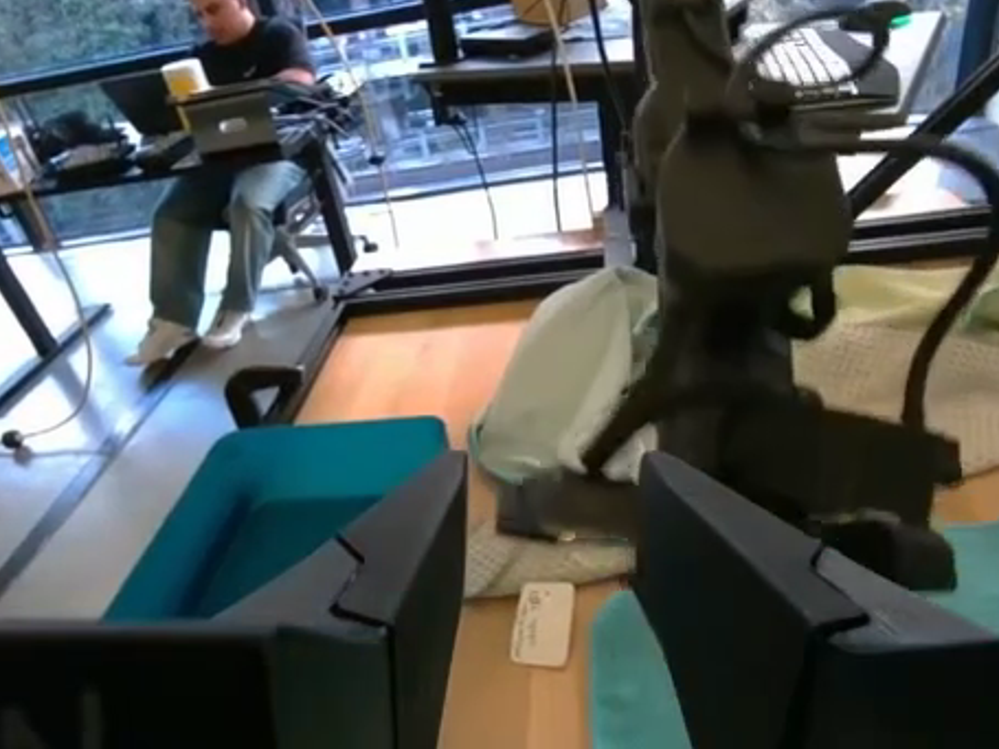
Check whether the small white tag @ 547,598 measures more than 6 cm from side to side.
No.

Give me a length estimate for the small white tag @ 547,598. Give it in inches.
2.0 in.

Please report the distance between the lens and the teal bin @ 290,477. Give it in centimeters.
56.8 cm.

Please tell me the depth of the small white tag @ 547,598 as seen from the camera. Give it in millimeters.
451 mm.

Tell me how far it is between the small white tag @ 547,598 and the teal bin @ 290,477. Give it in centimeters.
23.6 cm.

